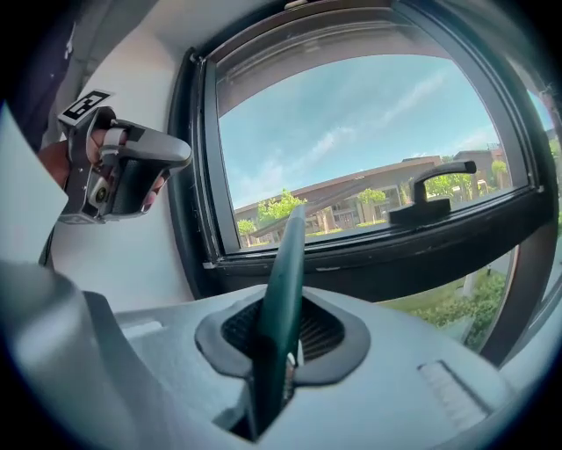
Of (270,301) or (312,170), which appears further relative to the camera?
(312,170)

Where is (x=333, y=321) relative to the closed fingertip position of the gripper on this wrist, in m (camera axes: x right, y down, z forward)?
(0.034, -0.001, -0.045)

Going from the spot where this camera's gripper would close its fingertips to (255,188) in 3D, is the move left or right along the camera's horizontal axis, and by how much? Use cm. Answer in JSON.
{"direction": "left", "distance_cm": 6.5}

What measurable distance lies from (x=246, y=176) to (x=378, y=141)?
1.124 ft

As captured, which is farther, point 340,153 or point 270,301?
point 340,153

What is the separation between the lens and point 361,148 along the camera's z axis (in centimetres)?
25.8

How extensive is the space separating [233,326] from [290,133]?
390 millimetres

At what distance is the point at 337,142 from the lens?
0.905 ft

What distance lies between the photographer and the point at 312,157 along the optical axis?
11.79 inches

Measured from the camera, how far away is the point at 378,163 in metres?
0.249

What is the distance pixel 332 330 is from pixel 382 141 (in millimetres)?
370

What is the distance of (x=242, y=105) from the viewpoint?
33.2 centimetres

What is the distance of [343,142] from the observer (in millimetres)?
271

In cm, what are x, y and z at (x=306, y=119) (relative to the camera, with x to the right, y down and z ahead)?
(6.1, -27.0, 28.9)

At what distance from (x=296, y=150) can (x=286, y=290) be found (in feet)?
1.057

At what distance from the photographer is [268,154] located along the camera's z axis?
13.17 inches

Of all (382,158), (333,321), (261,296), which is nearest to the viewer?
(333,321)

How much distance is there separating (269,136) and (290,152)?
0.083m

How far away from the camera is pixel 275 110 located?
0.308 m

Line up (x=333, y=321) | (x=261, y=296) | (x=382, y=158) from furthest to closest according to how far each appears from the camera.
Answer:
1. (x=382, y=158)
2. (x=261, y=296)
3. (x=333, y=321)

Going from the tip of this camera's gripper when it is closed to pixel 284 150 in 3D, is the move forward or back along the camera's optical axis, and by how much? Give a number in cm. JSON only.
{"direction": "forward", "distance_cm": 21.3}

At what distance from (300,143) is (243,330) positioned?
36.5 centimetres

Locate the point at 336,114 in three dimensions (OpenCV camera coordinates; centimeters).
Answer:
(13.2, -27.3, 26.2)

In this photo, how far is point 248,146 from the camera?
34.8 centimetres

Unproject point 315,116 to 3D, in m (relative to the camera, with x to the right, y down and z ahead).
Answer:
(0.082, -0.276, 0.279)

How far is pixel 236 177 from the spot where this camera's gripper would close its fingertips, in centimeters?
33.2

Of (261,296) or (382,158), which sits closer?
(261,296)
